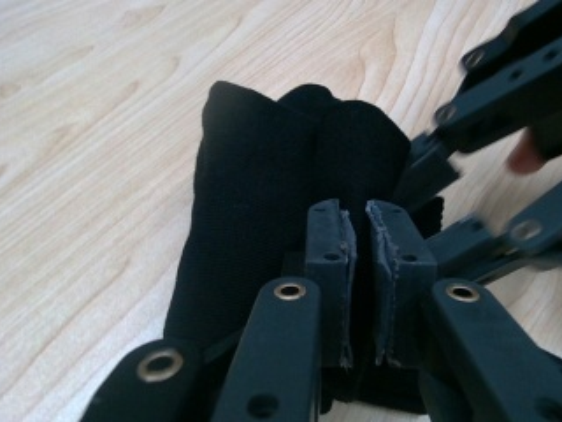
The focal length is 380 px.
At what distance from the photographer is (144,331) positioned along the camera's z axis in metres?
0.141

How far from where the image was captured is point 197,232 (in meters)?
0.099

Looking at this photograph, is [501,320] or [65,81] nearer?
[501,320]

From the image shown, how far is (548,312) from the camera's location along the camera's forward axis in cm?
13.2

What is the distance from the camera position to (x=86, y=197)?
18.2cm

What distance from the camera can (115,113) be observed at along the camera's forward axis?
21.8 centimetres

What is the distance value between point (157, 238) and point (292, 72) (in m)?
0.132

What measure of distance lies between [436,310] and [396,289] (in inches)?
0.41

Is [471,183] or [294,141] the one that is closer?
[294,141]

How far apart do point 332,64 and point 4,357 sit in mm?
216

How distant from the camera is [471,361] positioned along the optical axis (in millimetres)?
51

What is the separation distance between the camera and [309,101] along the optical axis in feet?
0.408

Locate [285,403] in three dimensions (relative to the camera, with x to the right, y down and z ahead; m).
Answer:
(0.001, 0.025, 0.049)

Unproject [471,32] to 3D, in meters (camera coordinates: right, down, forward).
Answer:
(0.134, -0.126, 0.255)

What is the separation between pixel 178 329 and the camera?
0.101m

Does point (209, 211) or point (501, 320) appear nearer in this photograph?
point (501, 320)

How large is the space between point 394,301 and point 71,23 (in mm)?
311

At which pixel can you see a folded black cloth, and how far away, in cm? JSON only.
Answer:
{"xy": [269, 192], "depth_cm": 10.1}
